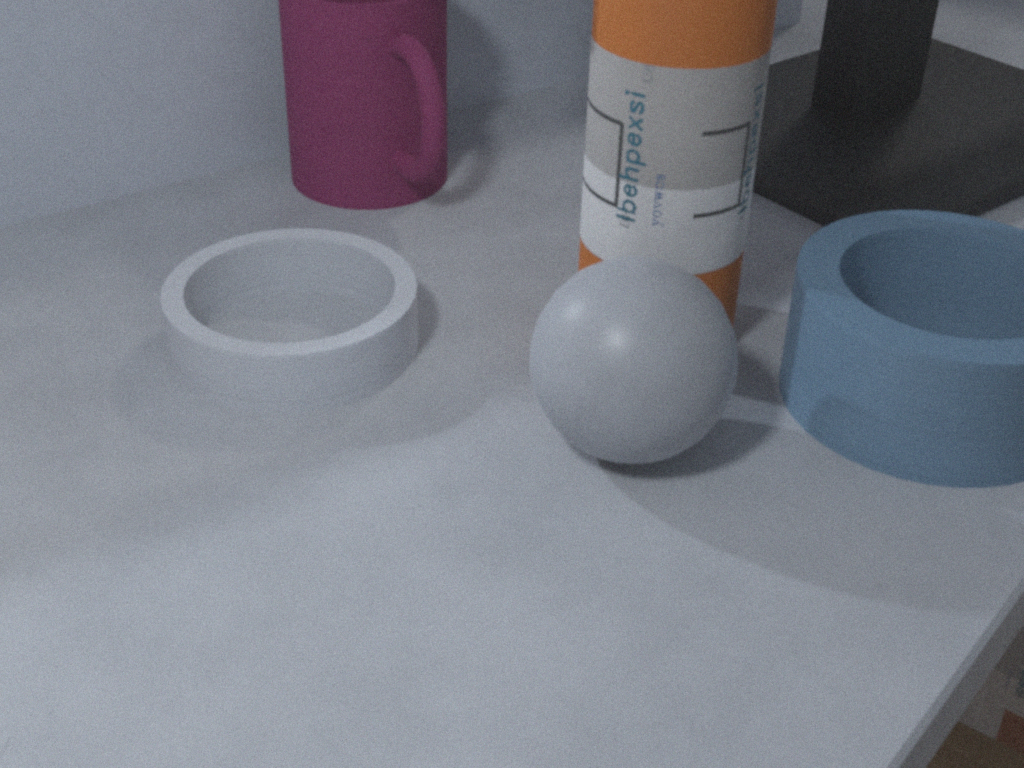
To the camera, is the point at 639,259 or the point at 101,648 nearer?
the point at 101,648

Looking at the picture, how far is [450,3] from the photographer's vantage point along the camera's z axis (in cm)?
65.1

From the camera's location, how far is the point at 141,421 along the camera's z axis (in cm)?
45.4

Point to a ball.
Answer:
(633, 359)

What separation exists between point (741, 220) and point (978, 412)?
0.105 meters

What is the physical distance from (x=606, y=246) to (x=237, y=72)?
0.737ft

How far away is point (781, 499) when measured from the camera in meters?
0.427

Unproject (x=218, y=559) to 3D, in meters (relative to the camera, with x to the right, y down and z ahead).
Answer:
(-0.087, 0.052, 0.397)

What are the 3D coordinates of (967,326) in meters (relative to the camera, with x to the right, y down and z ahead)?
(0.169, -0.021, 0.497)

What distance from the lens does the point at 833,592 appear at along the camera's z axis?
39.1cm

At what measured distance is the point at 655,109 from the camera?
43.1 cm

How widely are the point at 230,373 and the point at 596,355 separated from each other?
0.132 meters

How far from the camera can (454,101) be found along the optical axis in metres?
0.681

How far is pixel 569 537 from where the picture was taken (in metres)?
0.409

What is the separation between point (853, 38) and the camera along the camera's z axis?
63.8 centimetres

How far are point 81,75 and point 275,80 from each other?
0.299 ft

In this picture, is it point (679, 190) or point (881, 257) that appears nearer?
point (679, 190)

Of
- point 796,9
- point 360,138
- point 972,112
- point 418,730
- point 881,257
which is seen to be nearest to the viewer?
point 418,730
